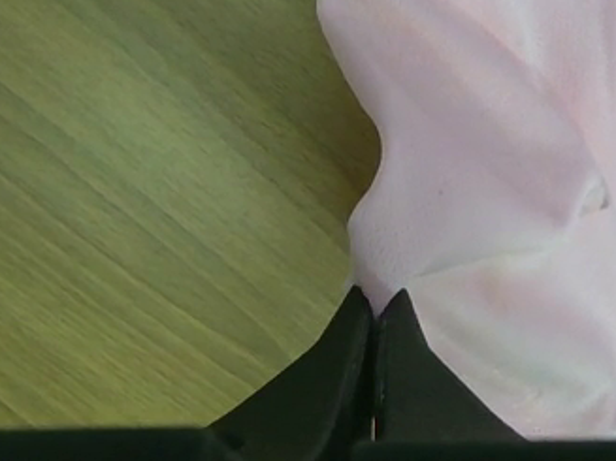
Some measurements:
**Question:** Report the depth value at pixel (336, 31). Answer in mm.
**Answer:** 189 mm

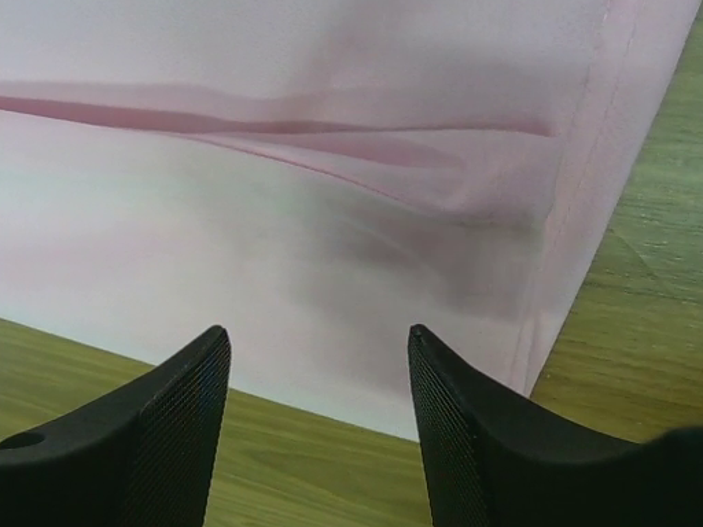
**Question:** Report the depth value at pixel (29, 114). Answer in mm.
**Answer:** 174 mm

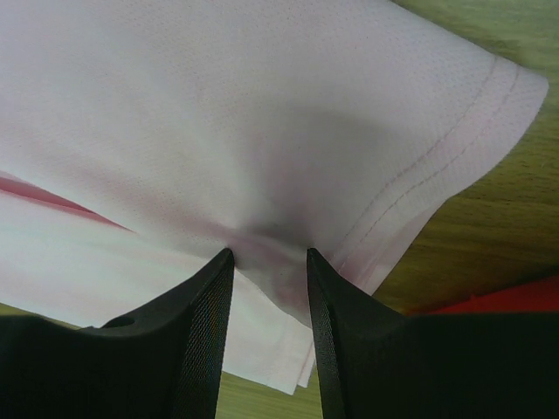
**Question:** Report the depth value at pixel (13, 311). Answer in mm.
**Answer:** 227 mm

